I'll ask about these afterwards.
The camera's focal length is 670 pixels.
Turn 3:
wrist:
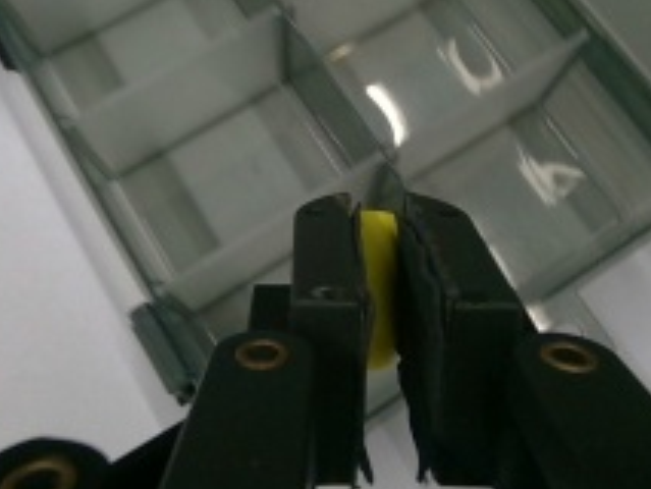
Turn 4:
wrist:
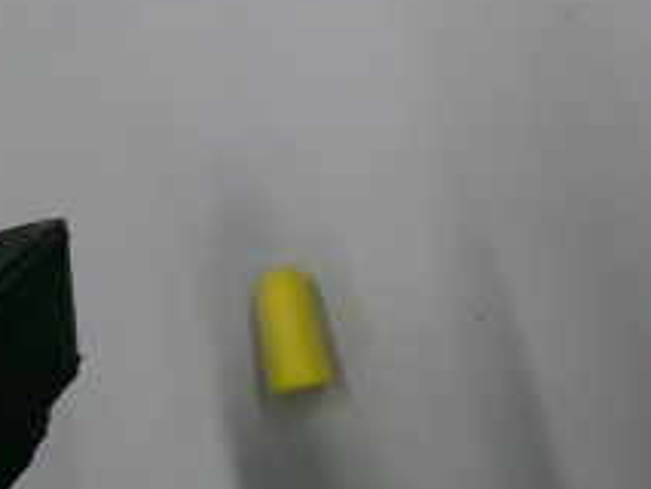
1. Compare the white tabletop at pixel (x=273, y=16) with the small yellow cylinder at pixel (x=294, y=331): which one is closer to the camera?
small yellow cylinder
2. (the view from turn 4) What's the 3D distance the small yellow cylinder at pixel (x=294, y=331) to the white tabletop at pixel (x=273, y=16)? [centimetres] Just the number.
7.5
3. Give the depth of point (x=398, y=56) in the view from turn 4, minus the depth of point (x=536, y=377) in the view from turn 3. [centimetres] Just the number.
8.5
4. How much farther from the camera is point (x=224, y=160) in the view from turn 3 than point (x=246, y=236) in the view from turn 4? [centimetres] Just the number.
5.7
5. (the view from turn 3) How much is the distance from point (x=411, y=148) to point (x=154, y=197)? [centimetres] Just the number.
8.0
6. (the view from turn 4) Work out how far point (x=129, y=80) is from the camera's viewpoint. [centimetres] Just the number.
15.1
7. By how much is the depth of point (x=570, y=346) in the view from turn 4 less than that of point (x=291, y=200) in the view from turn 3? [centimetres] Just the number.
6.2
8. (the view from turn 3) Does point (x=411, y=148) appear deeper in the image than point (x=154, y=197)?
No.
